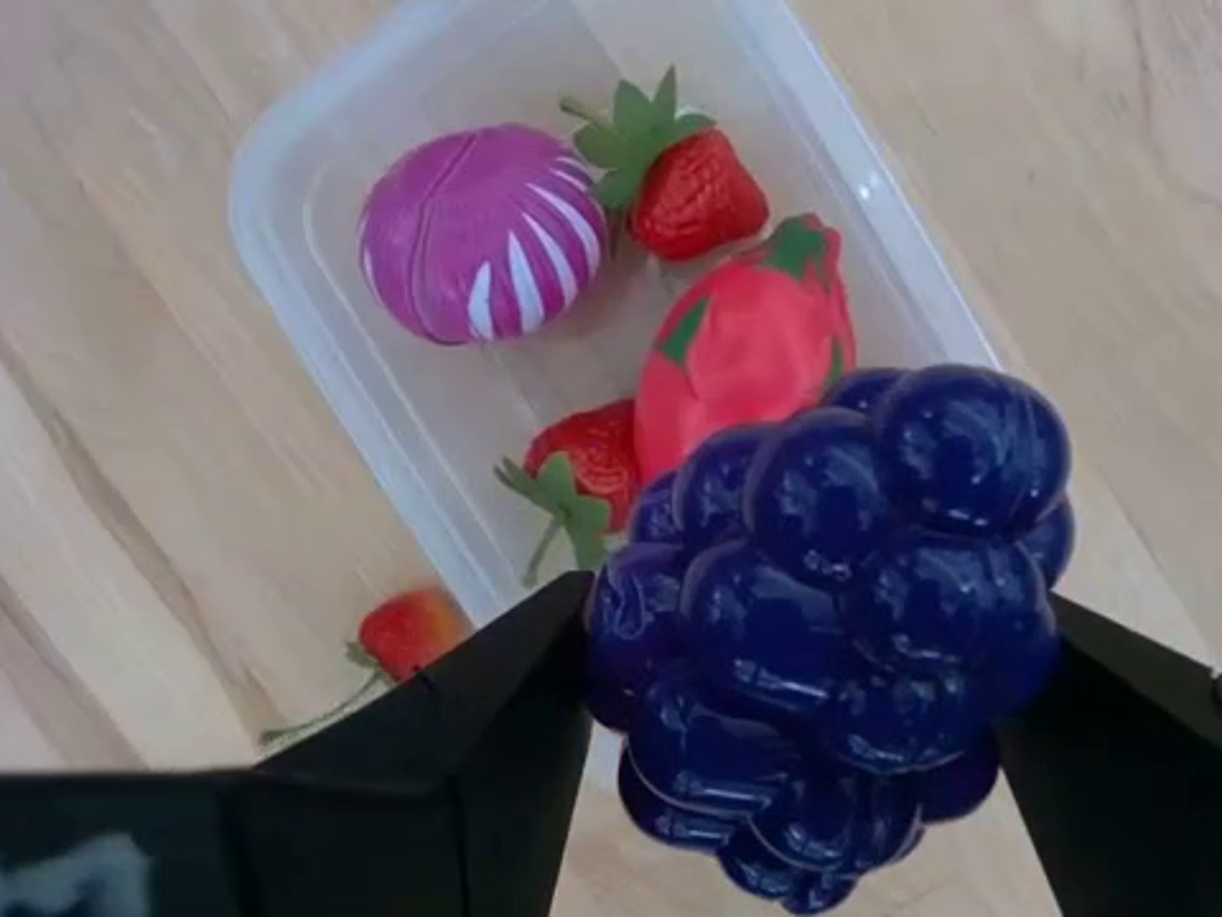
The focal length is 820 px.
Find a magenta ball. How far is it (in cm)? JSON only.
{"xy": [482, 217], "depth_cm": 17.1}
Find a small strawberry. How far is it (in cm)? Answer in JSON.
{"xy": [663, 154], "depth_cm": 18.6}
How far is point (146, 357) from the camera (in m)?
0.233
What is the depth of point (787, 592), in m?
0.075
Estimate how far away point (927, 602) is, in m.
0.070
